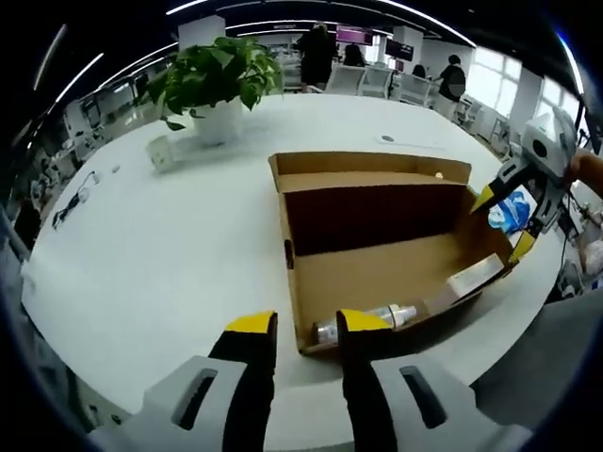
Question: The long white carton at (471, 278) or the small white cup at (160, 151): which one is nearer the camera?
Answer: Should be the long white carton.

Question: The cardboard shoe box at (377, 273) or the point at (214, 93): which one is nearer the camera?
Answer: Should be the cardboard shoe box at (377, 273).

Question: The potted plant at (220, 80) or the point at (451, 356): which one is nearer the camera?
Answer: Should be the point at (451, 356).

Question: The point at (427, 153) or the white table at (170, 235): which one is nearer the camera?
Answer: Should be the white table at (170, 235).

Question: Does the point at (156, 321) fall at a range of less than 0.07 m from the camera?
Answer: nope

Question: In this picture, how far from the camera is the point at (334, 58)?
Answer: Approximately 81.0 in.

